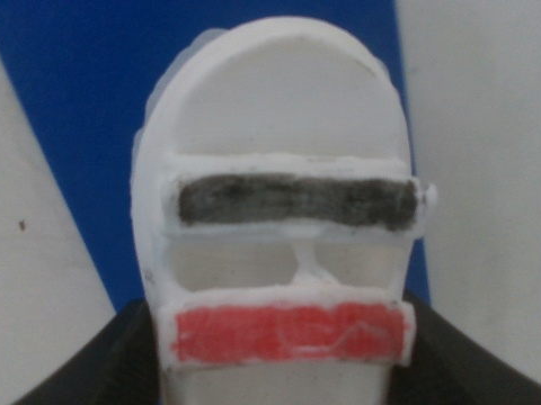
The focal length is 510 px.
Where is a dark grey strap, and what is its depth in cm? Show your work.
Position in the image: (290, 203)
Edges: (177, 198), (418, 204)
Size in the image = √((418 - 177)² + (204 - 198)²) = 241 px
True size ≈ 4.6 cm
Distance = focal length × true size / size in the image = 510 × 4.6 / 241 = 9.7 cm
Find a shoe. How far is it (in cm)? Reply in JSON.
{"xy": [280, 134], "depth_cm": 9.5}
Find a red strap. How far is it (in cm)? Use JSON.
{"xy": [284, 335], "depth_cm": 8.6}
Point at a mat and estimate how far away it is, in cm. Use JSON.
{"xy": [89, 101], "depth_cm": 14.0}
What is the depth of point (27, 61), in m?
0.135
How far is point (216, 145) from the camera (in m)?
0.095
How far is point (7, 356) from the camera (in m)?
0.171
